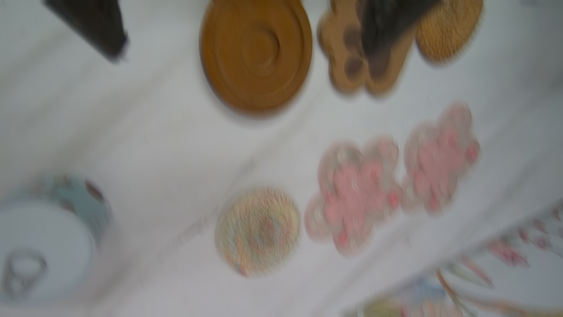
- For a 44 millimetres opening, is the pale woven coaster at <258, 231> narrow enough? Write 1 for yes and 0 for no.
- 0
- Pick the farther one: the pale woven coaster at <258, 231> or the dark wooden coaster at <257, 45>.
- The pale woven coaster, I'd say.
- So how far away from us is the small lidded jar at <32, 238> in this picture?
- Estimated at 160 millimetres.
